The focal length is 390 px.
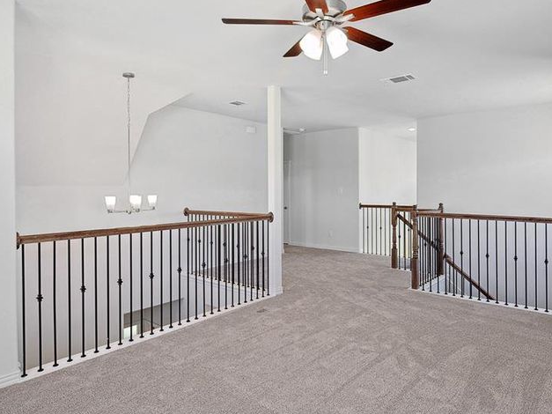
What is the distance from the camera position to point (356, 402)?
2.41 meters

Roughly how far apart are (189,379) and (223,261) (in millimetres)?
3934

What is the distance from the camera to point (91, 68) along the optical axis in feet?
13.9

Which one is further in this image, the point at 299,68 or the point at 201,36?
the point at 299,68

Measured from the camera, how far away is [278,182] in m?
5.00

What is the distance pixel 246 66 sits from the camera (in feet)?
13.4

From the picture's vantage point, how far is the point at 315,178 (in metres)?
8.90

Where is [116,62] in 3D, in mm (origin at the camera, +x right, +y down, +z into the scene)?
(-1624, -1478, 4028)

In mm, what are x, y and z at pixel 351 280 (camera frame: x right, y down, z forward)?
(1094, 1047, 5590)

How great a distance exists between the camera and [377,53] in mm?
3660

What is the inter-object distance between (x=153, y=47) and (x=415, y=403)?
3.51m

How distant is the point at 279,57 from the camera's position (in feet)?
12.6

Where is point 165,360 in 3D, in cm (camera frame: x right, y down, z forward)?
(-83, 117, 307)

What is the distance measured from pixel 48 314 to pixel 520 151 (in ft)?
23.5

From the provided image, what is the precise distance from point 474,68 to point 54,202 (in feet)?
16.9

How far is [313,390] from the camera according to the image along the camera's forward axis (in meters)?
2.58

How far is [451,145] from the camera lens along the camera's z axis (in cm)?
684

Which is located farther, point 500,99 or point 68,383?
point 500,99

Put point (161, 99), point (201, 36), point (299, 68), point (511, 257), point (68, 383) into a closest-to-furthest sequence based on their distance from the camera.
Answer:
point (68, 383)
point (201, 36)
point (299, 68)
point (161, 99)
point (511, 257)

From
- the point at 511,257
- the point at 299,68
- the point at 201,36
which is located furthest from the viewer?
the point at 511,257

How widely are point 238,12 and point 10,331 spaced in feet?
9.06

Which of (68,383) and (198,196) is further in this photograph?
(198,196)

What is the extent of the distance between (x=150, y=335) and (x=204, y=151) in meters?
3.72
